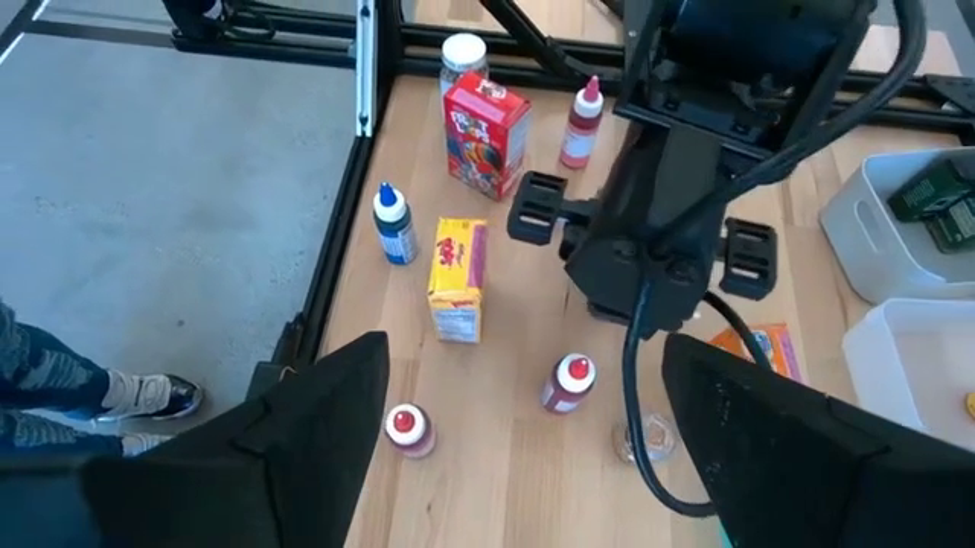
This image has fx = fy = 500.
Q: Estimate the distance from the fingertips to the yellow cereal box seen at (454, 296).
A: Approximately 27.0 centimetres.
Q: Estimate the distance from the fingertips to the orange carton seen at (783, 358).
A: Approximately 32.2 centimetres.
